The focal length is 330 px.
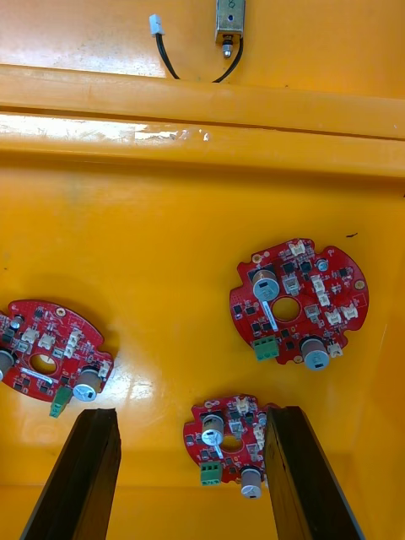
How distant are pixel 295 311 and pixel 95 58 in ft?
0.661

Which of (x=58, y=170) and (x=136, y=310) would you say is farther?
(x=136, y=310)

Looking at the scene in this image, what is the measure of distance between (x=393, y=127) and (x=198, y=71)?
11.0 centimetres

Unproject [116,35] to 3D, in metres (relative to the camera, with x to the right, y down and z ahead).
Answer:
(-0.044, -0.126, 0.183)

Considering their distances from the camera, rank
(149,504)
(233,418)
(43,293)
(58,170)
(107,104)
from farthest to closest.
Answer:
(149,504)
(233,418)
(43,293)
(58,170)
(107,104)

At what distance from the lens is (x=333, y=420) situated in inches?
10.57

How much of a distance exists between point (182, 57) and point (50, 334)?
0.193 meters

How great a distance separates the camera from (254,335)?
238 mm

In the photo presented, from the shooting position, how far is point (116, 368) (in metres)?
0.247

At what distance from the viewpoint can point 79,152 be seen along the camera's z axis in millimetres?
141

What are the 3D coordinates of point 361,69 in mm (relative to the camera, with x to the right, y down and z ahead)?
(98, -112, 192)

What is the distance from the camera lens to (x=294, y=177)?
0.208 m

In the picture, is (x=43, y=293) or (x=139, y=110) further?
(x=43, y=293)

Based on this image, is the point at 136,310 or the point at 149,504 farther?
the point at 149,504

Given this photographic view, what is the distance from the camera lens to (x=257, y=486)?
25.6 cm

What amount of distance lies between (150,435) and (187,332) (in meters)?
0.100

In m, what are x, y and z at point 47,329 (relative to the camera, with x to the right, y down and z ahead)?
(-0.099, 0.046, 0.223)

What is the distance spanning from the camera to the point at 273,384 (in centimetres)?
25.5

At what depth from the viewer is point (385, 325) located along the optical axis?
242 mm

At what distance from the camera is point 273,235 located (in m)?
0.219

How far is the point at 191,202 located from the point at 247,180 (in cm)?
3.8

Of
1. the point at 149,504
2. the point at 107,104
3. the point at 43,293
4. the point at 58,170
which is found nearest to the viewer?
the point at 107,104

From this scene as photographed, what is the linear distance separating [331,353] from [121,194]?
179 mm
